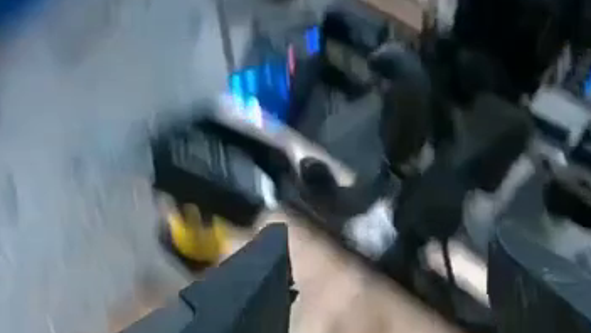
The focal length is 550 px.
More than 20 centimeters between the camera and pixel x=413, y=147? Yep.
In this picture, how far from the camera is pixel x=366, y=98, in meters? Approx. 0.31 meters.
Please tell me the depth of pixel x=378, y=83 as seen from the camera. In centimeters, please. Approx. 30 centimeters.
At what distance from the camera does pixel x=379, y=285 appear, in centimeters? Approx. 75 centimeters.
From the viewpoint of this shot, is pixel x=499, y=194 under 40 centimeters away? Yep.
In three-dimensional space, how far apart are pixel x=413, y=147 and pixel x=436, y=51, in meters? Approx. 0.05 meters.
